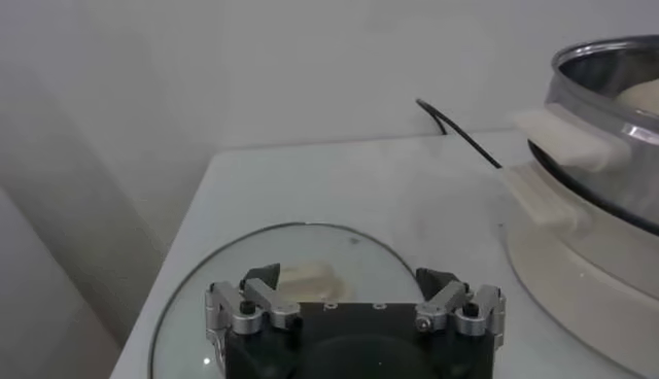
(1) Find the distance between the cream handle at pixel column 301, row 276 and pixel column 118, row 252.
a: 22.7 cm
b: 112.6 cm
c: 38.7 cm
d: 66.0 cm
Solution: d
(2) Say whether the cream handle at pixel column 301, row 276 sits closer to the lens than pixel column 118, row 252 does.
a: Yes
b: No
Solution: a
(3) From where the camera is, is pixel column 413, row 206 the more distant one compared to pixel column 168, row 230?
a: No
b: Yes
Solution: a
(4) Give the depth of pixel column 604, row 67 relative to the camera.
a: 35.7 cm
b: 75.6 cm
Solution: a
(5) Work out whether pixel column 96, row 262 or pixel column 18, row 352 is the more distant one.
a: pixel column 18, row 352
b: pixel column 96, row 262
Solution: b
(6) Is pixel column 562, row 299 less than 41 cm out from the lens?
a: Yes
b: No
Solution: a
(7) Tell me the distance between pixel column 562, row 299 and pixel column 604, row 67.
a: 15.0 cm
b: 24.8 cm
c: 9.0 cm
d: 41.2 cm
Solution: b
